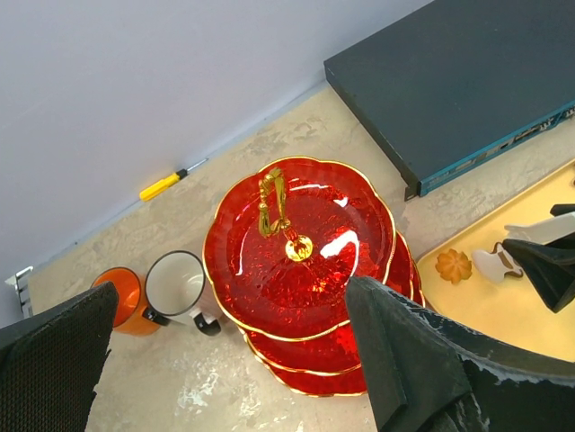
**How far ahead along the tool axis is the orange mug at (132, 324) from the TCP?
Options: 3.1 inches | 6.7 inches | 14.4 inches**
6.7 inches

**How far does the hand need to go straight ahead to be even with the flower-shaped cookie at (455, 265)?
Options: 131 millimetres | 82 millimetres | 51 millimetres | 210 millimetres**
210 millimetres

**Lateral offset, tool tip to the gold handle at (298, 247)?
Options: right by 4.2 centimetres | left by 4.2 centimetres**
right by 4.2 centimetres

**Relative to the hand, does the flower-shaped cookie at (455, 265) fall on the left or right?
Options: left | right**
right

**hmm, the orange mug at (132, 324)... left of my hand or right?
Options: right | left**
left

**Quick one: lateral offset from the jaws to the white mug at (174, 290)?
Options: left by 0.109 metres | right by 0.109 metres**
left by 0.109 metres

